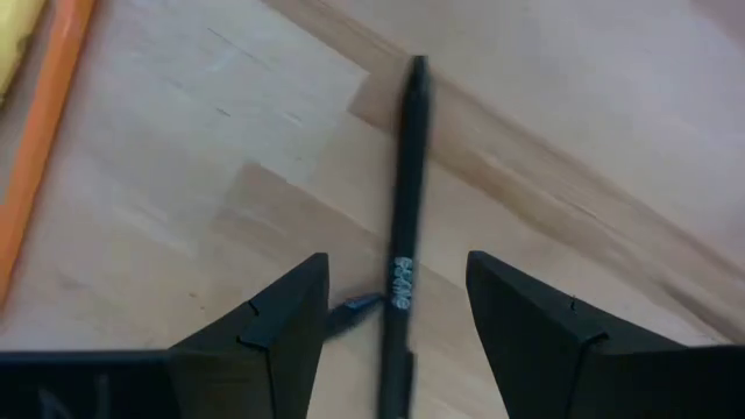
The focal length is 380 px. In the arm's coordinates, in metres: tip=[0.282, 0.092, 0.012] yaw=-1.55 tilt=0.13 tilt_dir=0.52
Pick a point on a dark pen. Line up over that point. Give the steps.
Dark pen: pixel (403, 221)
Where the gripper would land: (405, 249)
Offset right in the image ≈ -0.001 m
Offset up in the image ≈ 0.010 m
Image right, in the arm's axes = (cos(yaw), sin(yaw)) = (cos(-1.55), sin(-1.55)) = (0.021, -1.000)
Image up, in the arm's axes = (-sin(yaw), cos(yaw)) = (1.000, 0.021)
Move = offset right * image right + offset up * image up = -0.001 * (0.021, -1.000) + 0.010 * (1.000, 0.021) = (0.010, 0.001) m
Goal = tip + move = (0.282, 0.092) + (0.010, 0.001) = (0.292, 0.093) m
Length of the move = sqrt(0.010^2 + 0.001^2) = 0.010 m
Already lined up (within 0.02 m)? 0.010 < 0.02, so yes
